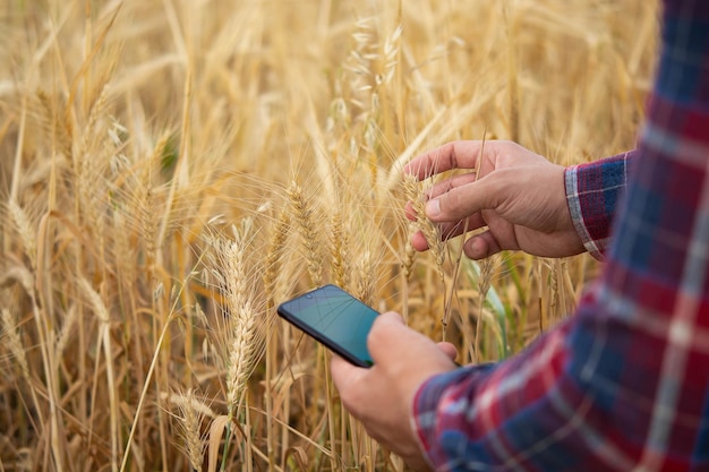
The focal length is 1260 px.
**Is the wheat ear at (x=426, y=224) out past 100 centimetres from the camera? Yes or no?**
yes

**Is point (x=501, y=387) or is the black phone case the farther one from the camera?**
the black phone case

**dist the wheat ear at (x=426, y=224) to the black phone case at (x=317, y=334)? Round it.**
21 centimetres

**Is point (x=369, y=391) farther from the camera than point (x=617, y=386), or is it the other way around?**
point (x=369, y=391)

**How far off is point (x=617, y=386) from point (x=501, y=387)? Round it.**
9 centimetres

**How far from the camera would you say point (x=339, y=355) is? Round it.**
105 centimetres

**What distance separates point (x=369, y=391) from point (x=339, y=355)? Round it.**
8 centimetres

